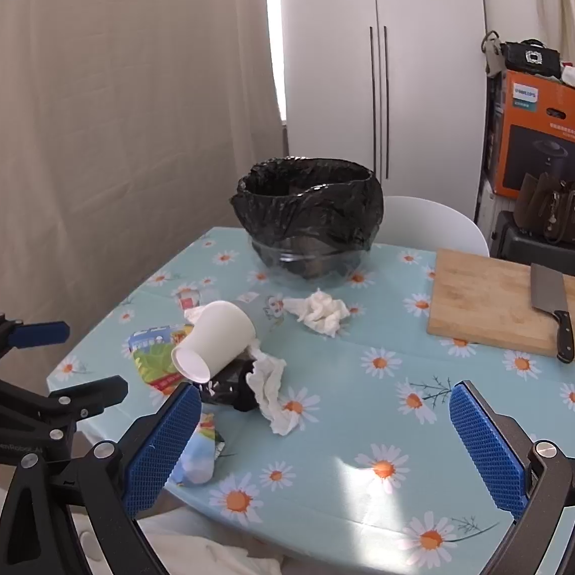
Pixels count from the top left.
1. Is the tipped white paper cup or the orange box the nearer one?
the tipped white paper cup
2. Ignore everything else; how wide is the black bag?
24.9 centimeters
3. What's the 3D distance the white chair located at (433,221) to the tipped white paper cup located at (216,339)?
57.6 centimeters
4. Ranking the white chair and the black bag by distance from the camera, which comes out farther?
the white chair
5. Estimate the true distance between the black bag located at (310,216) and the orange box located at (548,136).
107.5 centimeters
